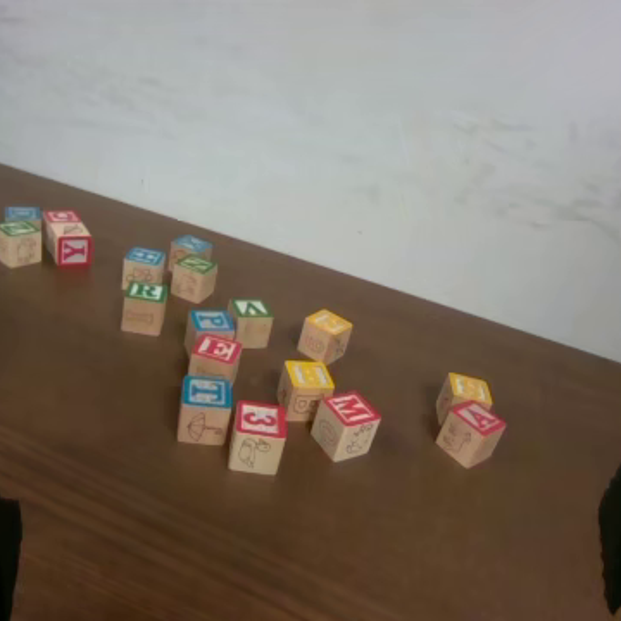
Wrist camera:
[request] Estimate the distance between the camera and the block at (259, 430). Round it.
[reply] 0.33 m
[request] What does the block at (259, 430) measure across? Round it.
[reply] 0.03 m
